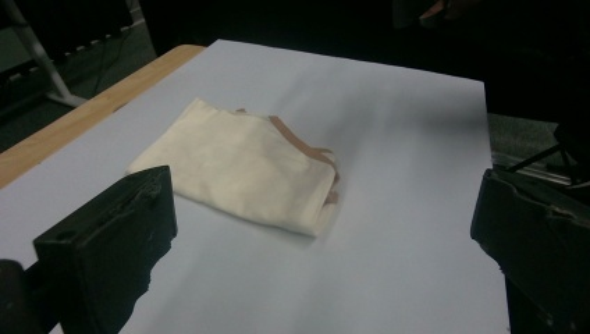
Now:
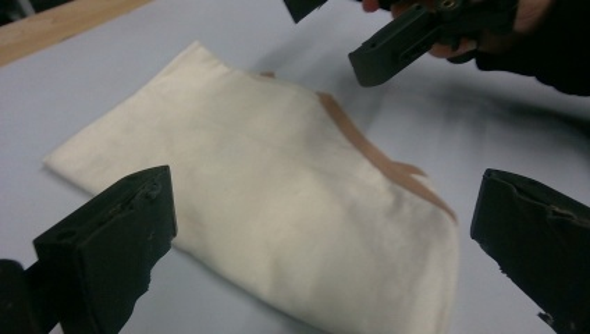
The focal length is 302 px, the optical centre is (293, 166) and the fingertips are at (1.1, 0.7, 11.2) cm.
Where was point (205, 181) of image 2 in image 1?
[208, 169]
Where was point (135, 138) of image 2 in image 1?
[169, 154]
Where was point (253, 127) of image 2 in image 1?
[233, 140]
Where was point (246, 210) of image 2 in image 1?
[230, 179]
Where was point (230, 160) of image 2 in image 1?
[221, 158]
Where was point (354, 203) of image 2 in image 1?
[287, 170]
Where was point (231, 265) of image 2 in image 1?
[223, 203]
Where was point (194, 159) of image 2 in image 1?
[201, 160]
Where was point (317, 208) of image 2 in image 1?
[268, 174]
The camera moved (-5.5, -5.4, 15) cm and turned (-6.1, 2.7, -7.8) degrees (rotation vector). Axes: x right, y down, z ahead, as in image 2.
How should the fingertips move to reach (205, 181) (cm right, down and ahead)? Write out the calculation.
Match in image 1: (208, 169)
Lens distortion: small
Without the rotation = (208, 169) rotated by (6.1, -2.7, 7.8) degrees = (194, 124)
Disparity in y = 124 - 181 = -57 px
Pixels from centre = 124 - 166 = -42 px
Depth = (focal length × move down - pixels from centre × move ahead) / disparity = (302 × (-5.4) - (-42) × 15) / (-57) = (-1630.8 - (-630)) / (-57) = -1000.8 / (-57) = 17.6 cm
Right of the camera = (x - centre x) × depth / focal length = (205 - 293) × 17.6 / 302 = -5.1 cm
Down from the camera = (y - centre y) × depth / focal length = (181 - 166) × 17.6 / 302 = 0.9 cm
From the fingertips = (right, down, depth) - fingertips = (-5.1, 0.9, 17.6) - (1.1, 0.7, 11.2) = (-6.2, 0.2, 6.4) cm
Between the fingers? no
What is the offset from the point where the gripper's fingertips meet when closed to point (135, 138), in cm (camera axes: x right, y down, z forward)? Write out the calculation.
Match in image 1: (169, 154)
Lens distortion: small
Without the rotation = (169, 154) rotated by (6.1, -2.7, 7.8) degrees = (155, 103)
Disparity in y = 103 - 138 = -35 px
Pixels from centre = 103 - 166 = -63 px
Depth = (focal length × move down - pixels from centre × move ahead) / disparity = (302 × (-5.4) - (-63) × 15) / (-35) = (-1630.8 - (-945)) / (-35) = -685.8 / (-35) = 19.6 cm
Right of the camera = (x - centre x) × depth / focal length = (135 - 293) × 19.6 / 302 = -10.3 cm
Down from the camera = (y - centre y) × depth / focal length = (138 - 166) × 19.6 / 302 = -1.8 cm
From the fingertips = (right, down, depth) - fingertips = (-10.3, -1.8, 19.6) - (1.1, 0.7, 11.2) = (-11.4, -2.5, 8.4) cm
Between the fingers? no
